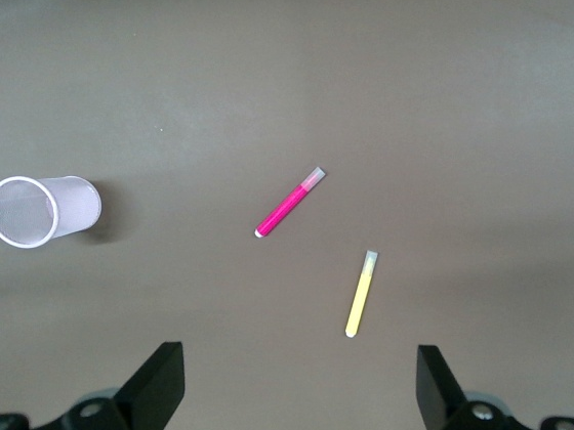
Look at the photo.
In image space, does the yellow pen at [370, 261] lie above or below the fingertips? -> Above.
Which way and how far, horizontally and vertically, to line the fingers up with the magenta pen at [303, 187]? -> Left by 0.9 inches and up by 1.7 inches.
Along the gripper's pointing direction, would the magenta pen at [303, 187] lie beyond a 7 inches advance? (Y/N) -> Y.
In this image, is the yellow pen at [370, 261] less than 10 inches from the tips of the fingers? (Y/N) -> N.
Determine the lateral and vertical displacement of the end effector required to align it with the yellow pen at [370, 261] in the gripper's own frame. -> Right by 2.9 inches and down by 2.5 inches.
